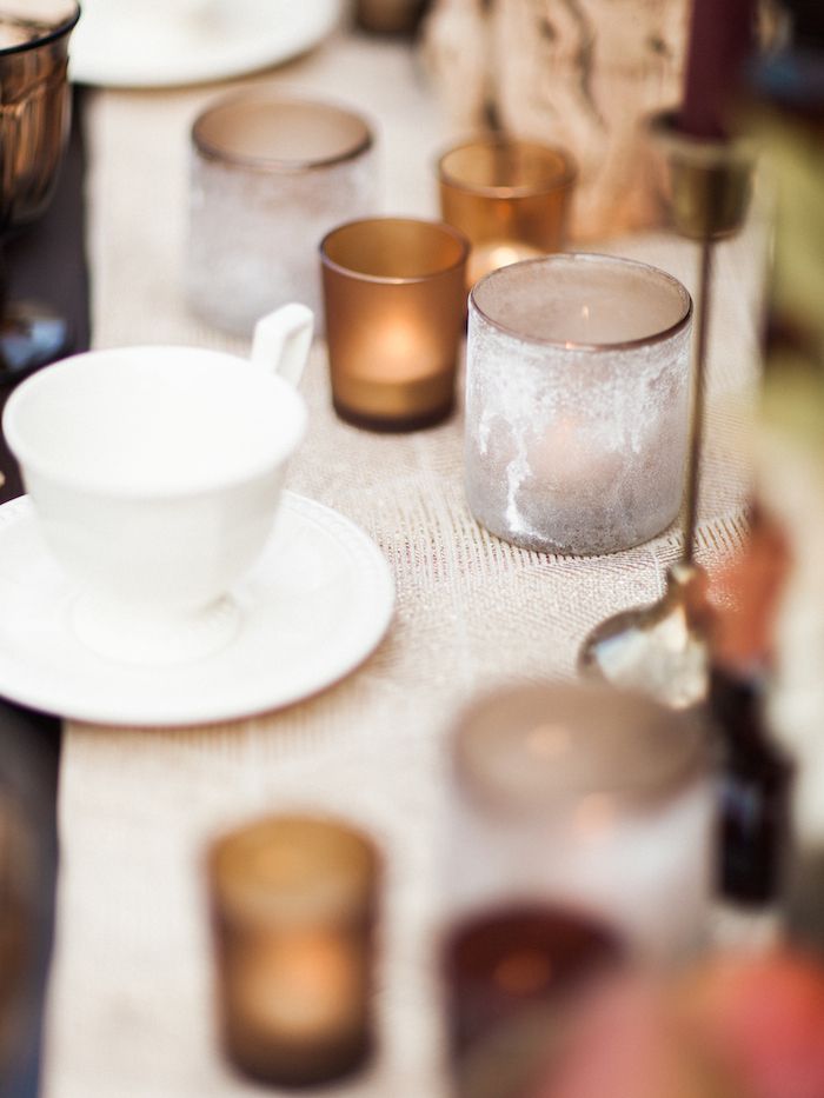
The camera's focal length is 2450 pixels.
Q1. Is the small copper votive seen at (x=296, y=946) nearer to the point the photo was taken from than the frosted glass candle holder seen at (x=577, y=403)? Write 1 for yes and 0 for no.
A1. 1

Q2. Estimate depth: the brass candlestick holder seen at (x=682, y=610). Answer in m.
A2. Looks like 0.807m.

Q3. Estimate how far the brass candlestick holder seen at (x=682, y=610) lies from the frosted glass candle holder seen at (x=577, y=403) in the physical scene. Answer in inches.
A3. I'd say 3.5in.

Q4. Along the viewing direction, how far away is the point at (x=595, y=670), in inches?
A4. Its depth is about 31.9in.

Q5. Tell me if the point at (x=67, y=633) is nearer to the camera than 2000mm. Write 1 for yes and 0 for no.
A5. 1

